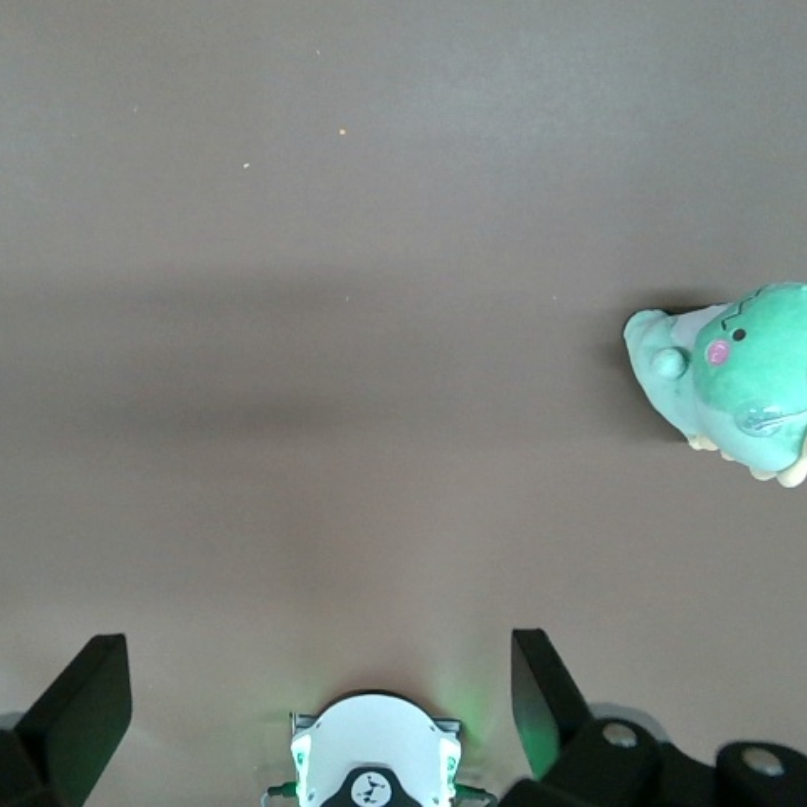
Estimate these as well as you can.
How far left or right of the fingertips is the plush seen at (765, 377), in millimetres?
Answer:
Right 263mm
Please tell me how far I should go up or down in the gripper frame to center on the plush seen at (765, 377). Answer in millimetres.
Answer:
Up 50mm
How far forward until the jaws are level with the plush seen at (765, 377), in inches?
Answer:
9.6in
